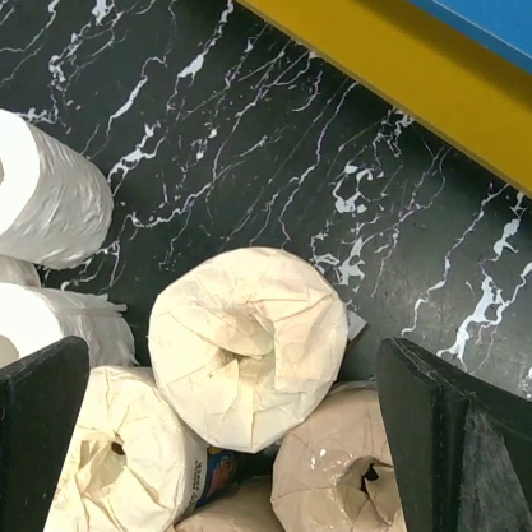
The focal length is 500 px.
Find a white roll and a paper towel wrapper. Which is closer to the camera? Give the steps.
White roll: at (0, 323), depth ≈ 34.7 cm
Paper towel wrapper: at (250, 328), depth ≈ 29.3 cm
Depths: 29.3 < 34.7
Closer: paper towel wrapper
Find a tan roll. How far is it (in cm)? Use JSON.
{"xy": [336, 494], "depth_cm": 26.6}
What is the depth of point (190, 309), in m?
0.28
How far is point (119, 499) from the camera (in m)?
0.29
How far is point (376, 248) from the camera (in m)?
0.39
